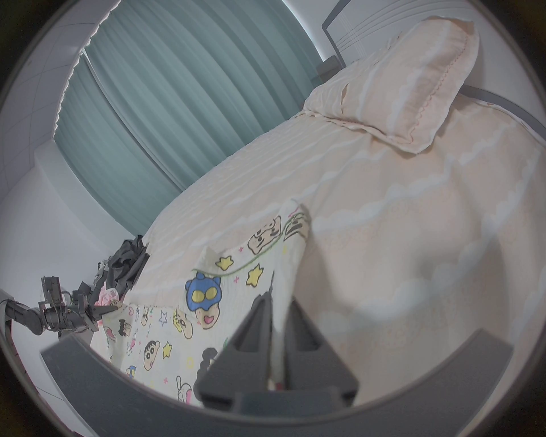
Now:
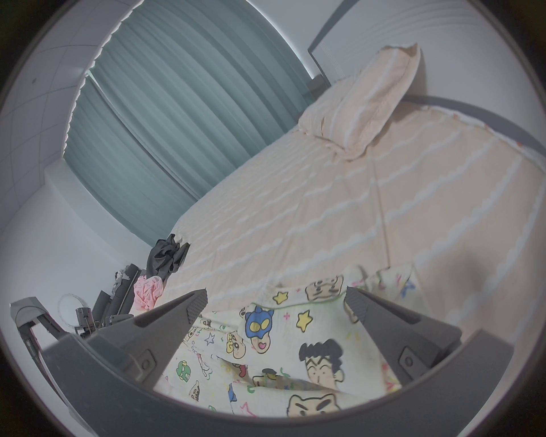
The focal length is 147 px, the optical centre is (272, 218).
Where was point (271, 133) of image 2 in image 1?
[272, 123]
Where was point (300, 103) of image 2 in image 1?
[307, 89]
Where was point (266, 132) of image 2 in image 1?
[267, 122]
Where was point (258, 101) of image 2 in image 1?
[259, 83]
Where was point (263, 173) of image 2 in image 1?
[249, 166]
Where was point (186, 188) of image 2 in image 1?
[173, 178]
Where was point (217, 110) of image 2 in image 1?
[211, 90]
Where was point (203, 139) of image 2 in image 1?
[193, 123]
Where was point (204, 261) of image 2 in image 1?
[149, 294]
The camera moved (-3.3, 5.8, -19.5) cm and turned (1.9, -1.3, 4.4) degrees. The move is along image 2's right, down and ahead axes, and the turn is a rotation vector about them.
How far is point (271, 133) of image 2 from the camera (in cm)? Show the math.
Match in image 1: (272, 123)
Lens distortion: too large to triangulate
Depth ≈ 131.8 cm
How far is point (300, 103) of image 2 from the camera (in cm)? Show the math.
Match in image 1: (307, 89)
Lens distortion: too large to triangulate
Depth ≈ 118.4 cm
